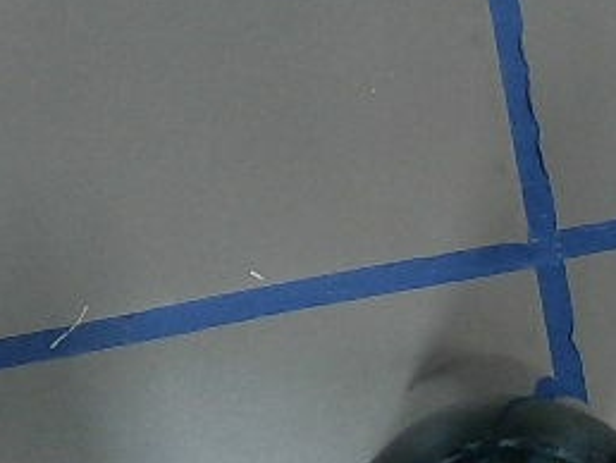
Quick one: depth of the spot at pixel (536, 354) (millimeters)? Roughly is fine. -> about 363 mm
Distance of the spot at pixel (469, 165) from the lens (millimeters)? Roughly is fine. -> about 367 mm
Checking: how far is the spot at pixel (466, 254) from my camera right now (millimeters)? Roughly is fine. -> about 366 mm
